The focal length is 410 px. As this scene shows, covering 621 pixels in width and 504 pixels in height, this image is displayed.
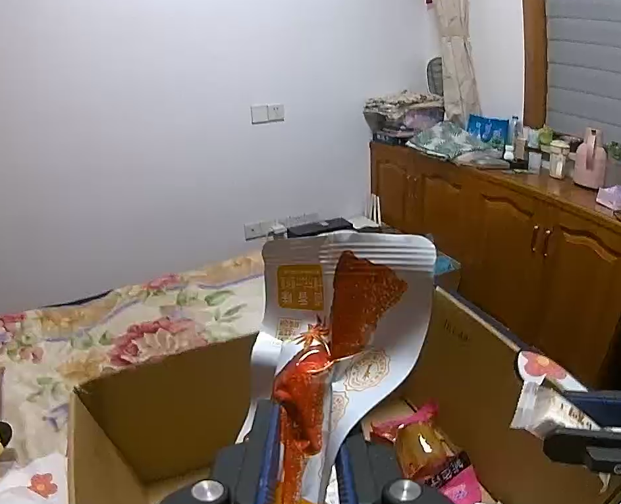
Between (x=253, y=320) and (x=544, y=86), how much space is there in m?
1.67

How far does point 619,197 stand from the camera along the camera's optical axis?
3.563ft

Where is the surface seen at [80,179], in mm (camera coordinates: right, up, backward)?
(-1048, 363, -1634)

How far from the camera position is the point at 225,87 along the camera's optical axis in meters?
1.79

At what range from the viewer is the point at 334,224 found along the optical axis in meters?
2.20

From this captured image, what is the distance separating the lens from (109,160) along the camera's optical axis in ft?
5.48

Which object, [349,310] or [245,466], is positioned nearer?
[245,466]

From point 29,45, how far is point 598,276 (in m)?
2.40

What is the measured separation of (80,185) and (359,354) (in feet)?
6.24

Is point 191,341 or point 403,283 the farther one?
point 191,341

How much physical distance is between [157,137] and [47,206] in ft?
2.01

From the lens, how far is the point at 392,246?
11.2 cm

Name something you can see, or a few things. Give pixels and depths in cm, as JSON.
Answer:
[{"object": "open cardboard box", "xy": [155, 417], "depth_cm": 27.2}]

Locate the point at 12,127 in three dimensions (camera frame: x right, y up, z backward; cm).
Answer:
(-131.9, 61.4, -139.3)

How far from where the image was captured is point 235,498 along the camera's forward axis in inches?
2.78

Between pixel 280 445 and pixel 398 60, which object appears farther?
pixel 398 60

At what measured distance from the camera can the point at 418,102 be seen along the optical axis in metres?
1.93

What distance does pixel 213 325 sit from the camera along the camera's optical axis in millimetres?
1003
